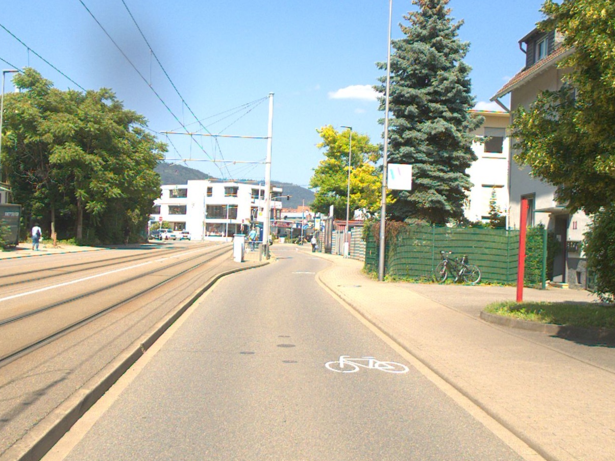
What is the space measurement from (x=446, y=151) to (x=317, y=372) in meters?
26.4

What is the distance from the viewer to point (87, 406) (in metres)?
6.88

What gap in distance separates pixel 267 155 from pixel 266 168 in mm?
754

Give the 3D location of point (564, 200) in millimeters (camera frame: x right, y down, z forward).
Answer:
(4220, -467, 13714)

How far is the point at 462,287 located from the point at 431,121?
39.7ft

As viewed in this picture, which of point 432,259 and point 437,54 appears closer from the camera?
point 432,259

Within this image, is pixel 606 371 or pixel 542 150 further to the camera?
pixel 542 150

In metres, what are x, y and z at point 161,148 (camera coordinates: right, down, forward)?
(-11.83, -6.35, 66.20)

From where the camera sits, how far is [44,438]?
5.60 meters

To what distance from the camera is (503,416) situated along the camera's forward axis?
7.02 metres

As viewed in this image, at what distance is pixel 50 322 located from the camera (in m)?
12.3

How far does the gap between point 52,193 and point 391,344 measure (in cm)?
5708

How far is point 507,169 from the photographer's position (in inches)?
1615

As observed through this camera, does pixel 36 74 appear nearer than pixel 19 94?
Yes

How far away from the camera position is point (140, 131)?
65.6 meters

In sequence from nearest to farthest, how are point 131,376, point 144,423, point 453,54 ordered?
point 144,423, point 131,376, point 453,54

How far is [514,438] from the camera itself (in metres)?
6.40

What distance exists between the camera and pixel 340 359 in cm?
1041

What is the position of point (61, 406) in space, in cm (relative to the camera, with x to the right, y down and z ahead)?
(-199, 135, 659)

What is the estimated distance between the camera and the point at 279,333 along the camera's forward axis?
13056 mm

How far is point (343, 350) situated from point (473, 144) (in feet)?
103

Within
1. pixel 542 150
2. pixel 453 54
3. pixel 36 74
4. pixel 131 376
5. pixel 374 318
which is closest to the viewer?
pixel 131 376

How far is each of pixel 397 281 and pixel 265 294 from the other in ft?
22.2
